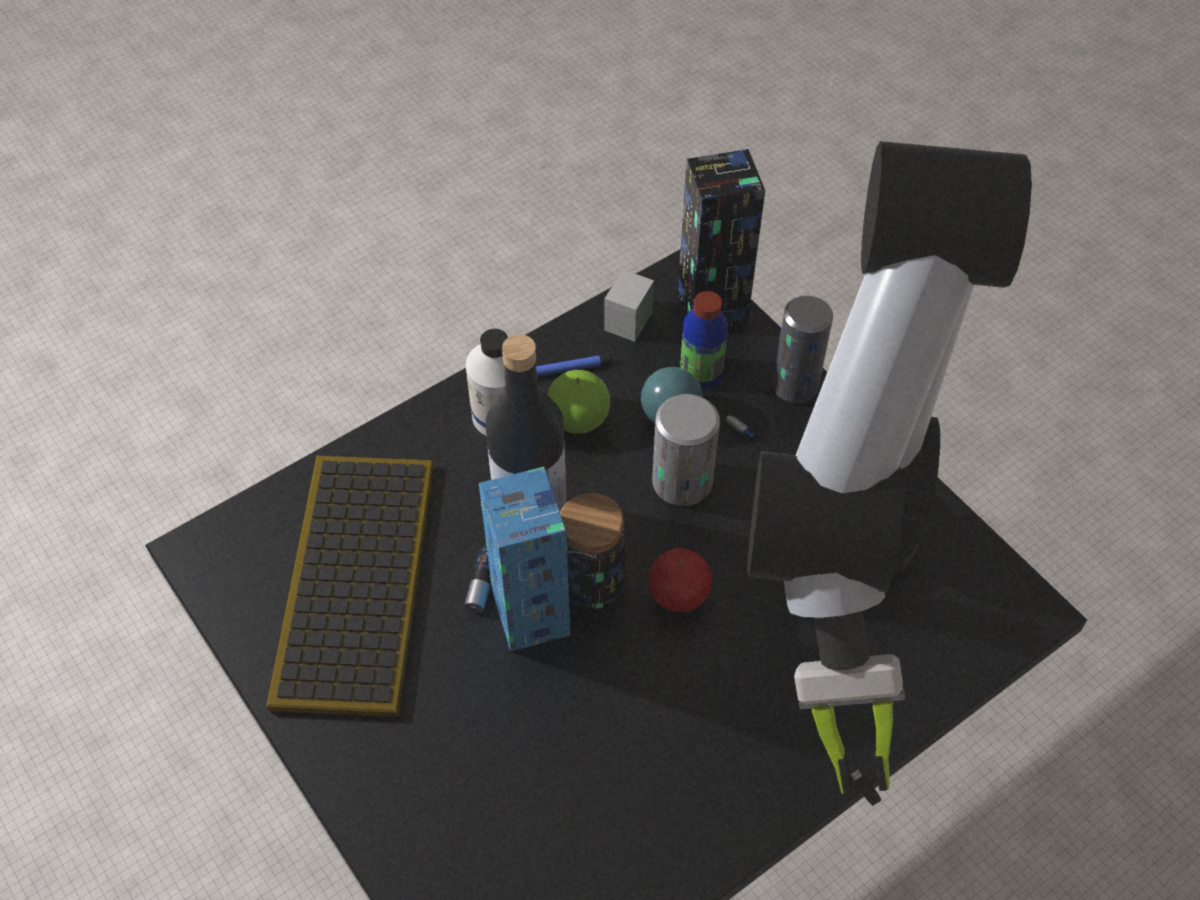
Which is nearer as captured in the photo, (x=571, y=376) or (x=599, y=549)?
(x=599, y=549)

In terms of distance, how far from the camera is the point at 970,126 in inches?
121.87

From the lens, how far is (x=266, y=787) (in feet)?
7.30

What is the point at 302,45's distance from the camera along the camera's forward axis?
3252 mm

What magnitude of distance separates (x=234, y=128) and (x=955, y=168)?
7.661 feet

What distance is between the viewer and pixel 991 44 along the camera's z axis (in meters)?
3.25

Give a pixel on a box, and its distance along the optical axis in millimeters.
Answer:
(721, 231), 1542 millimeters

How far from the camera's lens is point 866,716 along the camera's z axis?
54.81 inches

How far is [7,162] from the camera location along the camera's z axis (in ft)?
9.95

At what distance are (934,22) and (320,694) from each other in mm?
2513

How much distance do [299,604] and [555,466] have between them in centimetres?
30.5

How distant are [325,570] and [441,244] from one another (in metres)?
1.53

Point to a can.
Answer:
(685, 449)

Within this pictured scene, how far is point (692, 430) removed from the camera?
144.2 centimetres

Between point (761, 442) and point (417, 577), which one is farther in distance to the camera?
point (761, 442)

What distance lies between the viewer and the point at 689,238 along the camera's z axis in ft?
5.22

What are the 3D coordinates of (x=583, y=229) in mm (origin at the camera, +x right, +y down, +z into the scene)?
(-34, -457, 2918)

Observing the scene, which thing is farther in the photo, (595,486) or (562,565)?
(595,486)

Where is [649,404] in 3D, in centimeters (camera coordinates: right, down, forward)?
(5.5, -5.0, 155.4)
